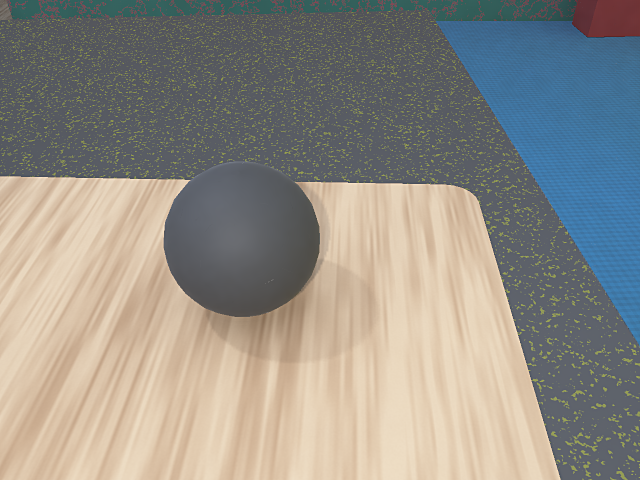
Q: distance from camera to the spot at <29, 22>?
A: 50.6 cm
Q: In terms of distance from the camera, does the ball at <241, 239> exceed the spot at <502, 191>?
A: No
Q: What's the depth to the spot at <582, 66>?
A: 258.1 cm
Q: What's the distance to the spot at <198, 272> from the camera position?
A: 18.9 cm
Q: Depth-wise, which is further back, the spot at <527, 264> or the spot at <571, 346>?
A: The spot at <527, 264>
Q: For this image, determine the depth of the spot at <435, 370>.
A: 19.9 cm
Q: How far do you reckon the spot at <571, 346> is from the ball at <241, 239>?
A: 12.4 cm
